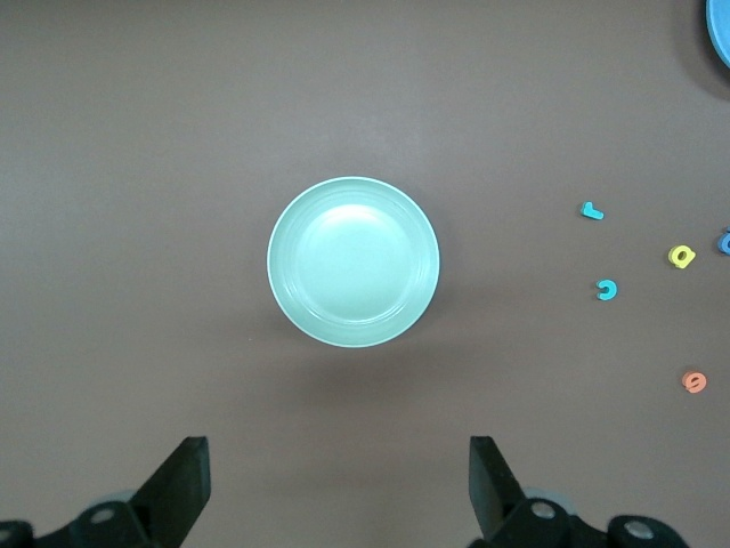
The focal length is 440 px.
depth at pixel x=175, y=49 (cm)	49.4
pixel x=518, y=265 depth value (cm)	53.3
camera depth of pixel x=650, y=426 (cm)	56.4
pixel x=650, y=426 ↔ pixel x=372, y=114 distance (cm)	52.4
estimated 3D distance, pixel x=175, y=49 to pixel x=664, y=71 (cm)	55.8
pixel x=197, y=168 depth (from camera) (cm)	51.2
pixel x=518, y=265 → pixel x=197, y=168 length (cm)	39.6
